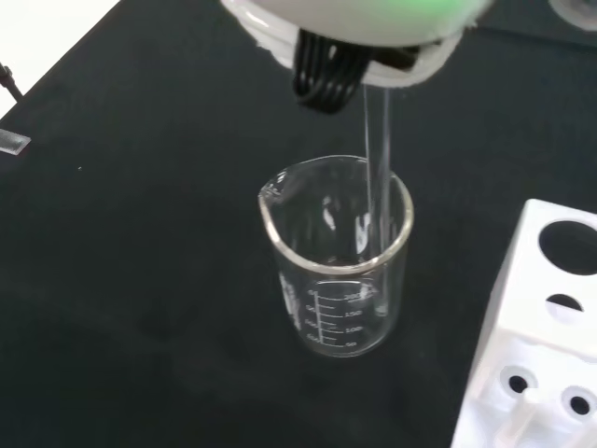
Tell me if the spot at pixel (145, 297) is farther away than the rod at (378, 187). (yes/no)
Yes

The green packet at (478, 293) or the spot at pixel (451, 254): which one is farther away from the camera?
Not in view

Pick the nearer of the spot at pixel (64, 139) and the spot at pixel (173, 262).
spot at pixel (173, 262)

